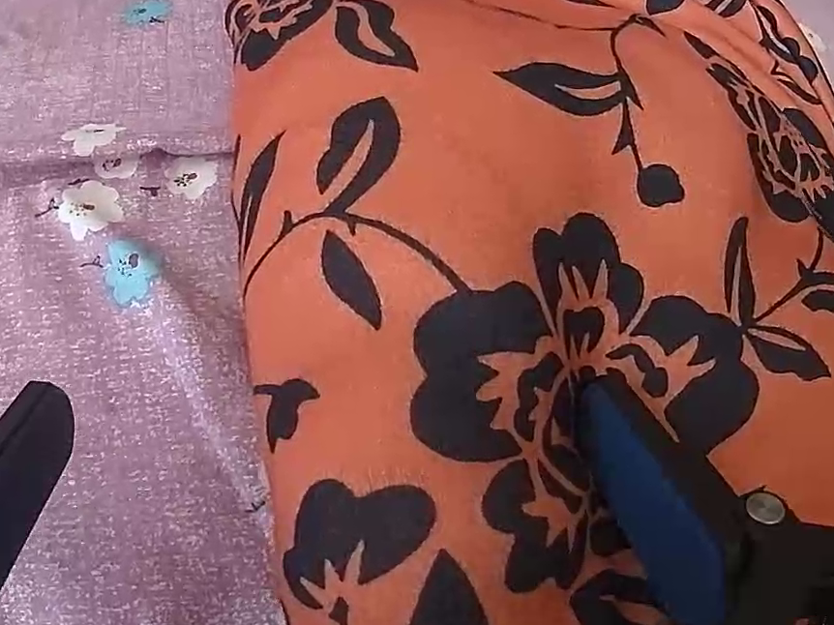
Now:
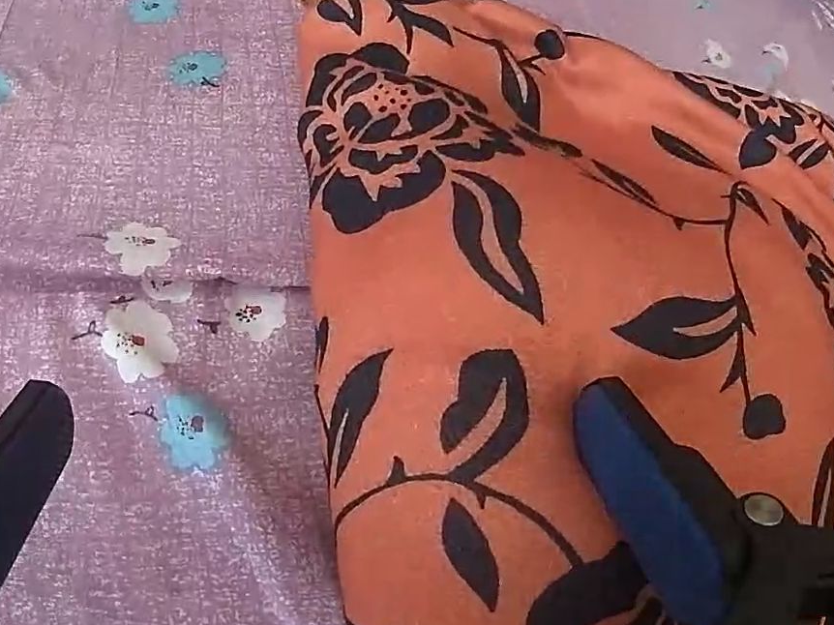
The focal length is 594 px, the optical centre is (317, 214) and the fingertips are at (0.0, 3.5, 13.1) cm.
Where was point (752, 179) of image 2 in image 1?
[658, 18]
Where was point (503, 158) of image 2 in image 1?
out of view
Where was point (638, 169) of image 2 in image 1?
[534, 8]
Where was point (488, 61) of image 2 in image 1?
out of view
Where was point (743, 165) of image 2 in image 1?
[651, 11]
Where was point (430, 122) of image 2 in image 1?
out of view
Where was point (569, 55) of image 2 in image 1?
out of view
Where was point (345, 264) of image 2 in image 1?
[253, 91]
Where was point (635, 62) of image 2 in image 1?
out of view
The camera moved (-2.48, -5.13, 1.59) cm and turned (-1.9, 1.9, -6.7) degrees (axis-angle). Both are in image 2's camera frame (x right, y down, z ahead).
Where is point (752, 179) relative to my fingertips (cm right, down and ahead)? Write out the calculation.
In image 1: (658, 18)
Lens distortion: too large to triangulate
Depth by eye ≈ 16.9 cm
Right of the camera ≈ 15.4 cm
Down from the camera ≈ -1.2 cm
From the fingertips = (right, down, depth) − fingertips = (15.4, -1.2, 16.9) − (0.0, 3.5, 13.1) = (15.4, -4.7, 3.8) cm
Would closing now pinch that exact spot? no
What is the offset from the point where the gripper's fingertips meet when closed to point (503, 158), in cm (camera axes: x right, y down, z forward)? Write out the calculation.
In image 1: out of view, so can't triangulate
Depth by eye ≈ 13.7 cm
Right of the camera ≈ 4.4 cm
Down from the camera ≈ -1.4 cm
From the fingertips = (right, down, depth) − fingertips = (4.4, -1.4, 13.7) − (0.0, 3.5, 13.1) = (4.4, -4.9, 0.6) cm
Would closing now pinch that exact spot? no
